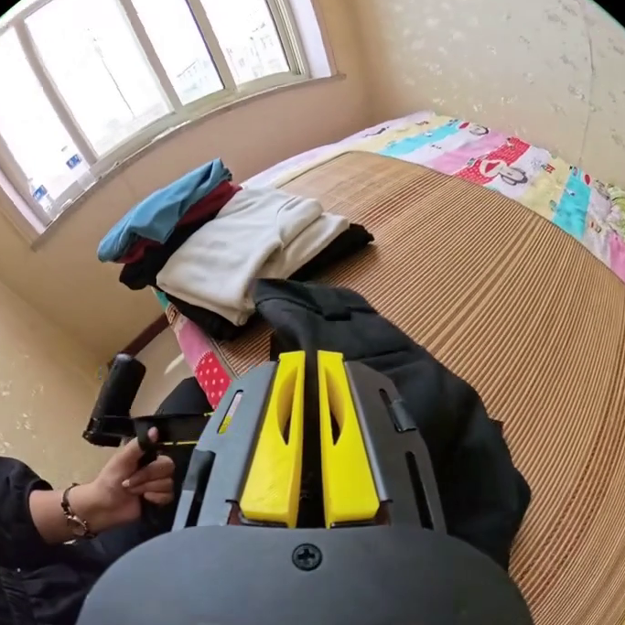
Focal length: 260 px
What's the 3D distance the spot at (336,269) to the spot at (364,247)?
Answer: 6.9 cm.
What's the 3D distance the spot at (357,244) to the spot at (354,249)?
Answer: 1.0 cm.
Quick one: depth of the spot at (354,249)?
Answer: 44.5 cm.
